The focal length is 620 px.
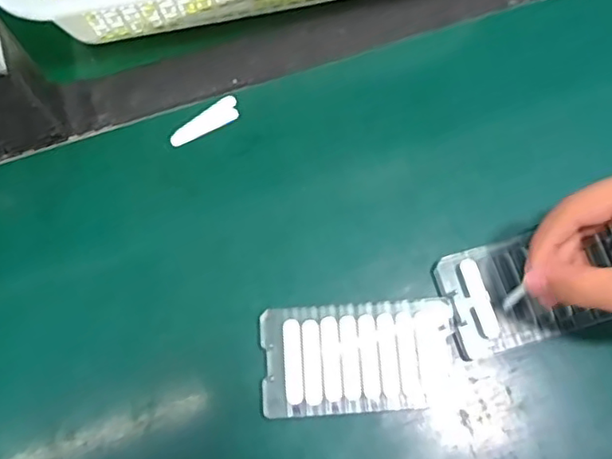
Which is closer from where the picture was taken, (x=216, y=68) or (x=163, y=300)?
(x=163, y=300)

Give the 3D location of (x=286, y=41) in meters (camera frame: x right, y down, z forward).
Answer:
(-0.015, -0.142, 0.465)

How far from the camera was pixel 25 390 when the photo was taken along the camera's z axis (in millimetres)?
397

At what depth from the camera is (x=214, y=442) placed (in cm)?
38.6

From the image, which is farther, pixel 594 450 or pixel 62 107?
pixel 62 107

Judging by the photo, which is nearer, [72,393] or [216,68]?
[72,393]

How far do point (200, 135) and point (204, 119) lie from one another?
12 mm

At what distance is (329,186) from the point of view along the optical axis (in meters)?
0.428

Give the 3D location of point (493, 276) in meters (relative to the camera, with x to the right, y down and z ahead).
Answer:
(0.123, 0.030, 0.401)

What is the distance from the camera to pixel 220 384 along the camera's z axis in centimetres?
39.6

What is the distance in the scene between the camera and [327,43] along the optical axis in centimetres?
46.2

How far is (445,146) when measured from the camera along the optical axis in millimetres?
445

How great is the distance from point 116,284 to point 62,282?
0.122 ft

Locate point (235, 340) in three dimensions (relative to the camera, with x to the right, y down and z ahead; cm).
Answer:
(-4.6, 7.3, 40.3)

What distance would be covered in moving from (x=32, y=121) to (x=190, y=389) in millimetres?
203

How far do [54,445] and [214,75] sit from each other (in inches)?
10.80

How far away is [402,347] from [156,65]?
0.892 feet

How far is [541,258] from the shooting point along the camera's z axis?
1.127 ft

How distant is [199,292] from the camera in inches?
16.24

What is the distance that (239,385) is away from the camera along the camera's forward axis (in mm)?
394

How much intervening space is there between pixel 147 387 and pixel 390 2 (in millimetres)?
330
